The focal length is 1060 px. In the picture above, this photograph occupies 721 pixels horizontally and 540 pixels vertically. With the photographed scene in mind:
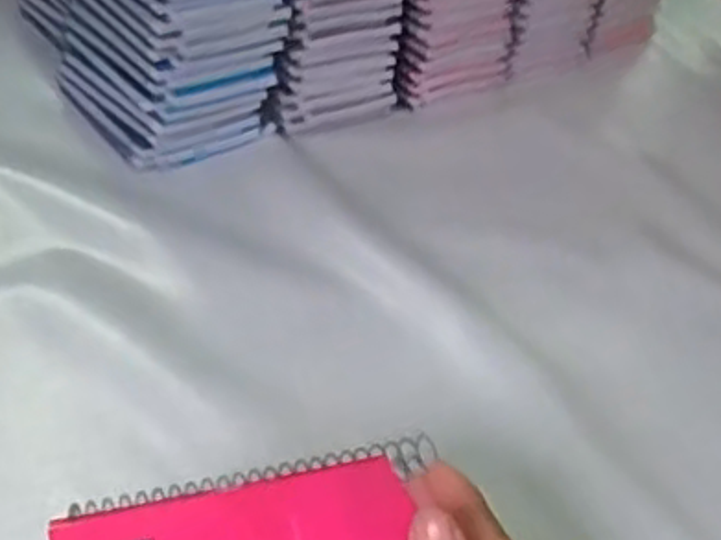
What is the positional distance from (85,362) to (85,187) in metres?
0.164

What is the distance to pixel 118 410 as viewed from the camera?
1.809ft

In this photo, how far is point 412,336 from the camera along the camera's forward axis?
23.50 inches

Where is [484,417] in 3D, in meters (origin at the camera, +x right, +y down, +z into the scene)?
(0.063, 0.076, 0.547)

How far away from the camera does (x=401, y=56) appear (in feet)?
2.572

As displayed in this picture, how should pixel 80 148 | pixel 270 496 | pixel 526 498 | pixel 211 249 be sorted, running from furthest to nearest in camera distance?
pixel 80 148 → pixel 211 249 → pixel 526 498 → pixel 270 496

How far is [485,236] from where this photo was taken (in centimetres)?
68.9

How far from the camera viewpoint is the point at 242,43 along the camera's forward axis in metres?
0.702

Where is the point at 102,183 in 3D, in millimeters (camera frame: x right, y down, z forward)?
(-175, -59, 704)

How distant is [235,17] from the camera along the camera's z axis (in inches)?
27.16

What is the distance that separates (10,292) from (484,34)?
1.343 feet

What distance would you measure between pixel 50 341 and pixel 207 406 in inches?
4.10

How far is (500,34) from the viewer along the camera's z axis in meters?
0.823

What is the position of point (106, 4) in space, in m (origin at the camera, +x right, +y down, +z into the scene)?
(-0.175, -0.182, 0.714)

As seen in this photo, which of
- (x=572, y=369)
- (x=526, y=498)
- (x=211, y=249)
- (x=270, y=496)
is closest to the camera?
(x=270, y=496)

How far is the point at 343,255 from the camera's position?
25.75 inches

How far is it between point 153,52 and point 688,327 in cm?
36.7

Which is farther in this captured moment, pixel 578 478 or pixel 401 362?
pixel 401 362

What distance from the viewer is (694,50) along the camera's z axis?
96.9cm

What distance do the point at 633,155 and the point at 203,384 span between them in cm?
41.3

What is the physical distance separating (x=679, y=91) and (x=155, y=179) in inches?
18.35

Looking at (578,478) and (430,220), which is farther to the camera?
(430,220)

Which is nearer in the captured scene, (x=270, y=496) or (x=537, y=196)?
(x=270, y=496)
